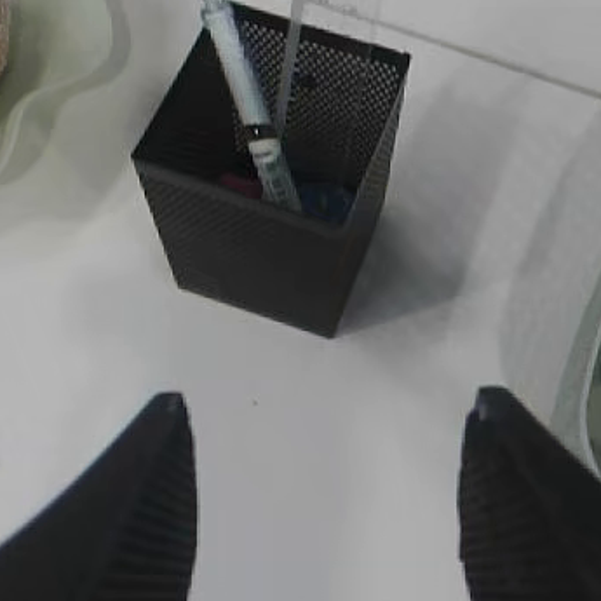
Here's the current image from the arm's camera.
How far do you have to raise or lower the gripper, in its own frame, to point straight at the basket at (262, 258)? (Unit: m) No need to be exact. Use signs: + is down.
0.06
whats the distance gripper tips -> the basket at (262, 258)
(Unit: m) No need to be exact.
0.18
